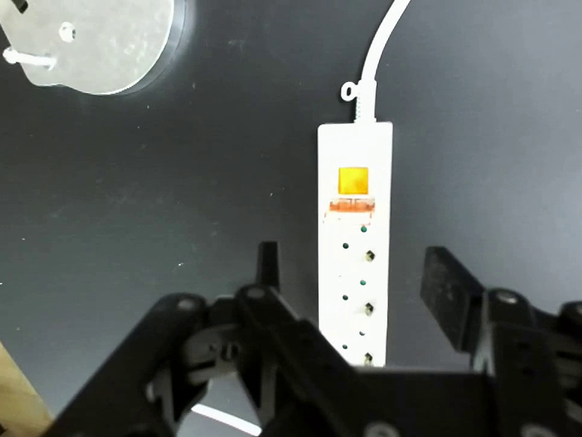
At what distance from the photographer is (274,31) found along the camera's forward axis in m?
0.343

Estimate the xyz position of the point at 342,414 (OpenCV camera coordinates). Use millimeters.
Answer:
(8, 32, 73)

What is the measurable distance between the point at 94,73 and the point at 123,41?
0.127 feet

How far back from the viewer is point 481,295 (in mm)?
131

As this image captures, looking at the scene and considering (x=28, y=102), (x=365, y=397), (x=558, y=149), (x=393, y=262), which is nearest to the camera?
(x=365, y=397)

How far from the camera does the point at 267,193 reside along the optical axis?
1.220 feet

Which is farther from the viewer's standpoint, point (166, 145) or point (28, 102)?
point (28, 102)

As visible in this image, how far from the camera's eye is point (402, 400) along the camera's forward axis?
0.289ft

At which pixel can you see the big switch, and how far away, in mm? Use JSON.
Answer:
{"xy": [353, 180], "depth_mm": 343}

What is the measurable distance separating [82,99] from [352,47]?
0.246 m

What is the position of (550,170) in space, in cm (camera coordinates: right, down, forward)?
(17.8, -3.3, 31.5)

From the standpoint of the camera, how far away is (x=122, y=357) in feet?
0.308

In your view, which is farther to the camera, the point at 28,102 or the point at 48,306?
the point at 48,306

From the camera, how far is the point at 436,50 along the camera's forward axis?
0.317 meters

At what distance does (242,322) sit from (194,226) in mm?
293

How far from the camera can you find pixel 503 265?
336mm

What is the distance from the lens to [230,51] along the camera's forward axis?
1.165ft

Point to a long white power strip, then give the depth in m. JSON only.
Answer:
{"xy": [354, 143], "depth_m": 0.338}

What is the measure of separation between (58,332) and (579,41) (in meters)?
0.526
